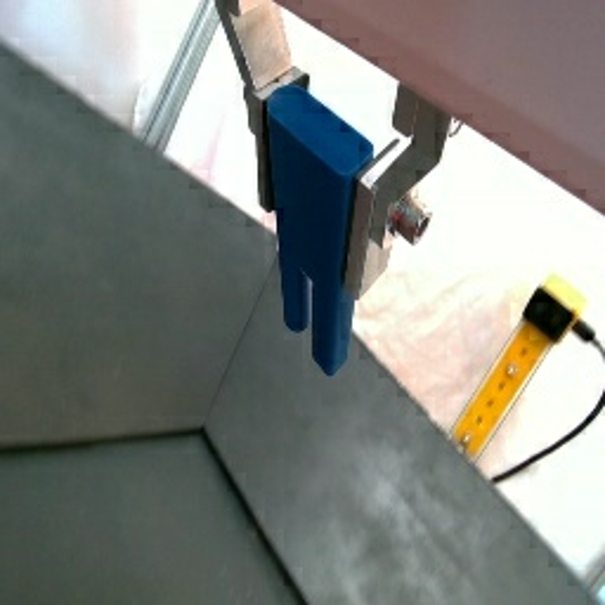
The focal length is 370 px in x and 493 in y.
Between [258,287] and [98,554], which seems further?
[258,287]

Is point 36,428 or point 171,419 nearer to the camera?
point 36,428

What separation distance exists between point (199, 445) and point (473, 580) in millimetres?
276

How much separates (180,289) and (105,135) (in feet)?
0.406

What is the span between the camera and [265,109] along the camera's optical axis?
126mm

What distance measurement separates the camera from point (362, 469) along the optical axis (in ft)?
1.235

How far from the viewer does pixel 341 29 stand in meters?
0.082

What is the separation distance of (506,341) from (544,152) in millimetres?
476

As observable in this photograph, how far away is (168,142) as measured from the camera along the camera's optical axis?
812mm

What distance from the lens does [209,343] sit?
0.407 metres

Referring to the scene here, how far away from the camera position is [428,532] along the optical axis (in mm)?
348

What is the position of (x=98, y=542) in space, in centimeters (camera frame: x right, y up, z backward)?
(-13.1, -11.8, -24.3)

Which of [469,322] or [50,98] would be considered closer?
[50,98]

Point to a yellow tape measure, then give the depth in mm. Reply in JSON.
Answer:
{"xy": [525, 355], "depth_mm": 421}

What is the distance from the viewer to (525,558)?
0.341 meters

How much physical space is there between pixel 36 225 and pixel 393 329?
429 mm

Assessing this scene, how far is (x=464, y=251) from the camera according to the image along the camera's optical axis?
510 millimetres

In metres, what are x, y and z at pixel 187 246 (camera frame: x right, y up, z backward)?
(-0.113, 0.046, -0.389)
